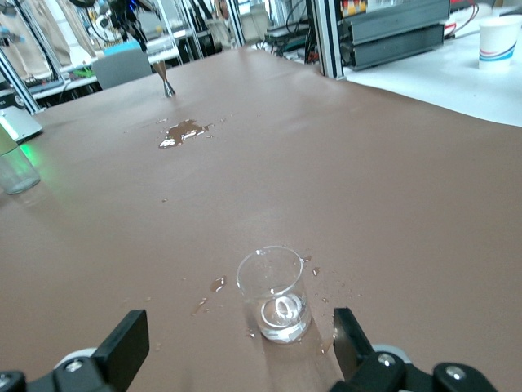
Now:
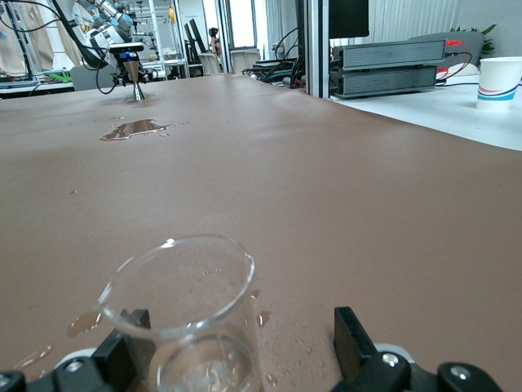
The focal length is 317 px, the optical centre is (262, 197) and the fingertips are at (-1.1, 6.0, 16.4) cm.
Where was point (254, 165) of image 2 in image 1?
[290, 161]
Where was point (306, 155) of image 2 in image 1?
[329, 147]
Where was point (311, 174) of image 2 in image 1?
[335, 165]
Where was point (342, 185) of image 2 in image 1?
[359, 174]
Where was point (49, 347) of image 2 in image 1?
[204, 298]
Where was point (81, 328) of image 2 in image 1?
[216, 287]
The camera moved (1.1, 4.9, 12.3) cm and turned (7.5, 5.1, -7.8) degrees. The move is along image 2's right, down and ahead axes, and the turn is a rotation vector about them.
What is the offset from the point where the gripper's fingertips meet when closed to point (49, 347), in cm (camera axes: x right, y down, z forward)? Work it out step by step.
Same point in image 1: (204, 298)
Lens distortion: small
Without the rotation = (204, 298) rotated by (-7.5, -5.1, 7.8) degrees = (153, 337)
Parallax in x = 153 - 49 = 104 px
Pixels from centre = 153 - 262 = -109 px
Depth = (focal length * move right - pixels from centre * move ahead) / parallax = (317 * 1.1 - (-109) * 12.3) / 104 = (348.7 - (-1340.7)) / 104 = 1689.4 / 104 = 16.2 cm
Right of the camera ~ -11.1 cm
Down from the camera ~ 7.8 cm
From the fingertips = (right, down, depth) - fingertips = (-11.1, 7.8, 16.2) - (-1.1, 6.0, 16.4) = (-10.0, 1.8, -0.2) cm
Between the fingers? no
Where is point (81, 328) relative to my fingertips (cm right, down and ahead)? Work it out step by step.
Same point in image 1: (216, 287)
Lens distortion: small
Without the rotation = (216, 287) rotated by (-7.5, -5.1, 7.8) degrees = (168, 326)
Parallax in x = 168 - 81 = 87 px
Pixels from centre = 168 - 262 = -94 px
Depth = (focal length * move right - pixels from centre * move ahead) / parallax = (317 * 1.1 - (-94) * 12.3) / 87 = (348.7 - (-1156.2)) / 87 = 1504.9 / 87 = 17.3 cm
Right of the camera ~ -10.0 cm
Down from the camera ~ 7.3 cm
From the fingertips = (right, down, depth) - fingertips = (-10.0, 7.3, 17.3) - (-1.1, 6.0, 16.4) = (-8.9, 1.3, 0.9) cm
Between the fingers? no
